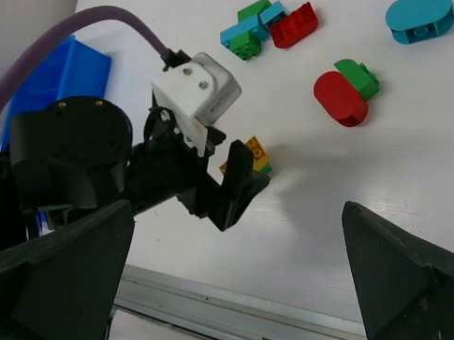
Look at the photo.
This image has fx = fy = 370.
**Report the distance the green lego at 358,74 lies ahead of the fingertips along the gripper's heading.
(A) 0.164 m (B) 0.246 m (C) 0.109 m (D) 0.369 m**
(B) 0.246 m

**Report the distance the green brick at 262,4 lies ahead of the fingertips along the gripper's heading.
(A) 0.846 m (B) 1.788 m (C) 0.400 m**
(C) 0.400 m

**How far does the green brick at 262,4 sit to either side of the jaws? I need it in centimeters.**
1.9 cm to the right.

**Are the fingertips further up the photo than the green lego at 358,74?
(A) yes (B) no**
(B) no

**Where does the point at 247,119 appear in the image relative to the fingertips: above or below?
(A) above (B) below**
(A) above

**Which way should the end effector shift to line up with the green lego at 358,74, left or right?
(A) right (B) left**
(A) right

